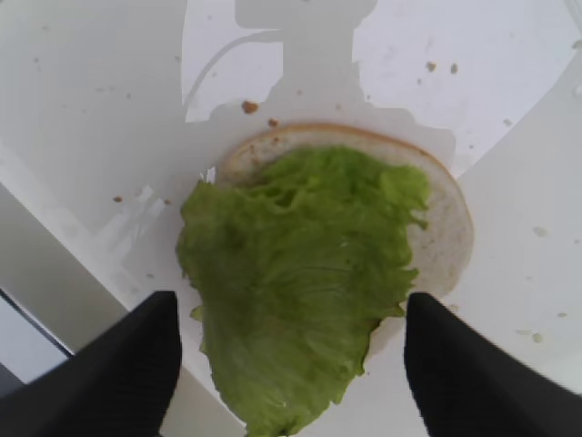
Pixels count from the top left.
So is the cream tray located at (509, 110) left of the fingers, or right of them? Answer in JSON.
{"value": "right"}
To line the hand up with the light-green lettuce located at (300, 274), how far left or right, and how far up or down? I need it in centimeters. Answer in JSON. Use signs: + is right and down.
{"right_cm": 0.2, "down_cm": -0.9}
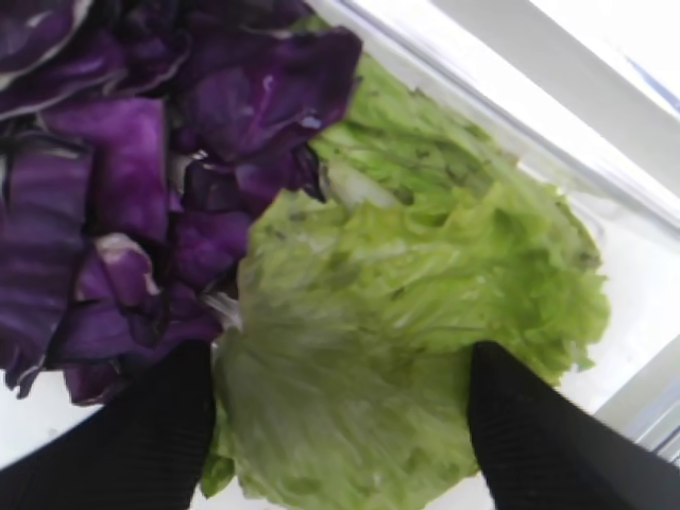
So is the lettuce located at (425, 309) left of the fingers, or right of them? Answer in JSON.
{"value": "right"}
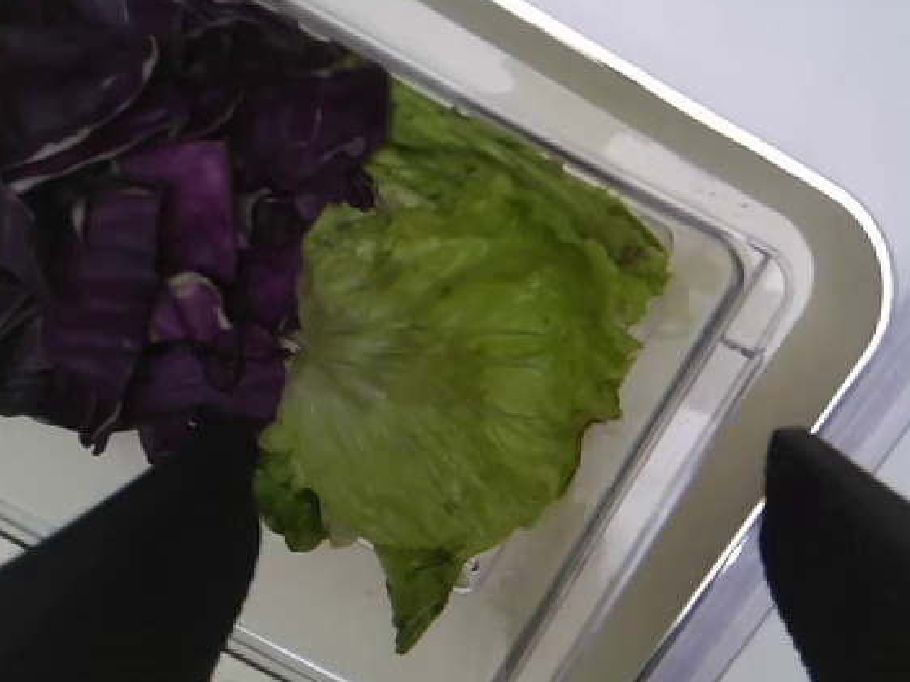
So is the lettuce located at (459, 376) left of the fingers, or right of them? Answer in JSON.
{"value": "left"}
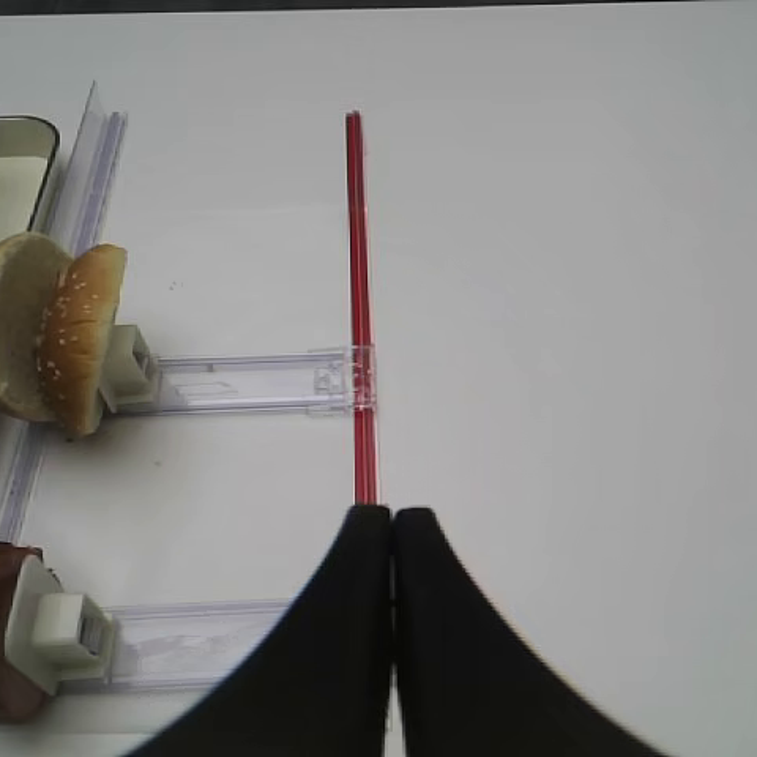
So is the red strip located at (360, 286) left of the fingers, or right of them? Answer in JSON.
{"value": "left"}
